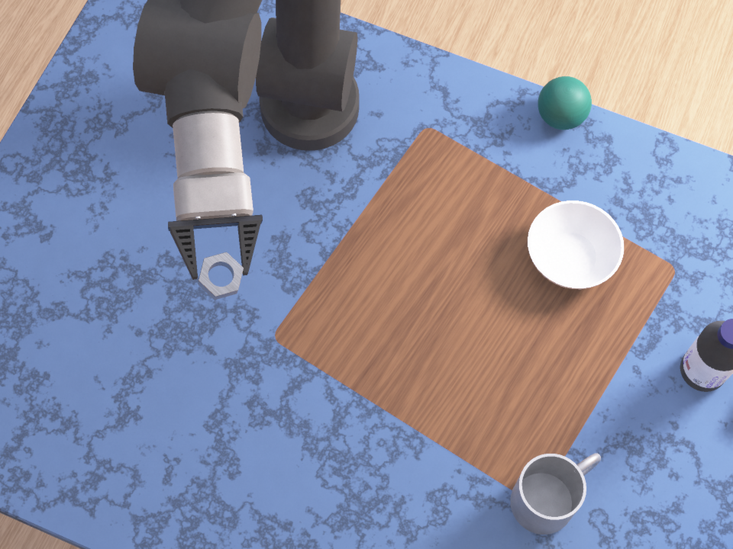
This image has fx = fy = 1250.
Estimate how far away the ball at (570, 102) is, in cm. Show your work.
Actual size ~ 6.5 cm
Endpoints: (537, 102), (591, 102)
Size in the image = 591 - 537 = 54 px
Distance = focal length * actual size / size in the image = 1250 * 6.5 / 54 = 150.5 cm
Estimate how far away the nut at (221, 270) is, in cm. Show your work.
Actual size ~ 4.7 cm
Endpoints: (214, 299), (226, 252)
Size in the image = sqrt((226 - 214)**2 + (299 - 252)**2) = 49 px
Distance = focal length * actual size / size in the image = 1250 * 4.7 / 49 = 119.9 cm
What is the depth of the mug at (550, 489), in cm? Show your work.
Actual size ~ 9.4 cm
Endpoints: (530, 531), (567, 457)
Size in the image = sqrt((567 - 530)**2 + (531 - 457)**2) = 83 px
Distance = focal length * actual size / size in the image = 1250 * 9.4 / 83 = 141.6 cm
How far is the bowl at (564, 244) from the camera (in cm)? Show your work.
Actual size ~ 11.2 cm
Endpoints: (528, 244), (623, 244)
Size in the image = 623 - 528 = 95 px
Distance = focal length * actual size / size in the image = 1250 * 11.2 / 95 = 147.4 cm
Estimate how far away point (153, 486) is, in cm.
140.0
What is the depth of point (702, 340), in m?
1.377
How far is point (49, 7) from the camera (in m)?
2.434
